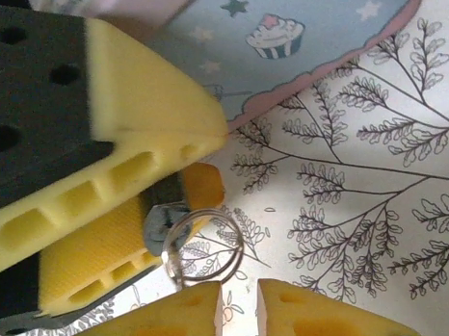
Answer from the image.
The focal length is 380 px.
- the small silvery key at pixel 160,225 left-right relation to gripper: left
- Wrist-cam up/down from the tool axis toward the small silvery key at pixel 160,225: up
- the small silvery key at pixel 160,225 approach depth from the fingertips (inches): 0.4
